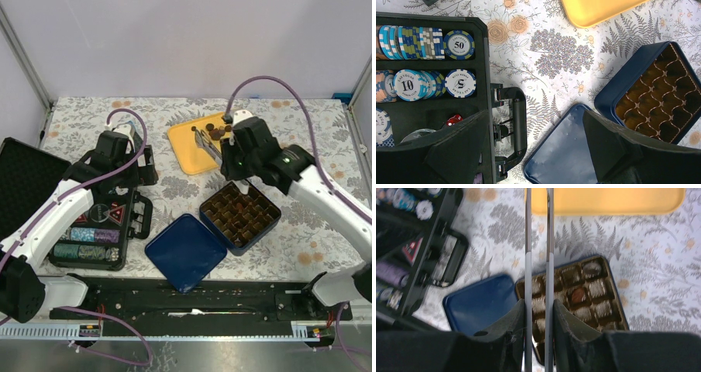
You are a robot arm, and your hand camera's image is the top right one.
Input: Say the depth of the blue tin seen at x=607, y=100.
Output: 0.306 meters
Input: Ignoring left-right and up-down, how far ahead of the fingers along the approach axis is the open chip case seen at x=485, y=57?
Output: 0.104 meters
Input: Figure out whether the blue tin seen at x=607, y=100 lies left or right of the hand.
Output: right
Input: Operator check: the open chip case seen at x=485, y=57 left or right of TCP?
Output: left
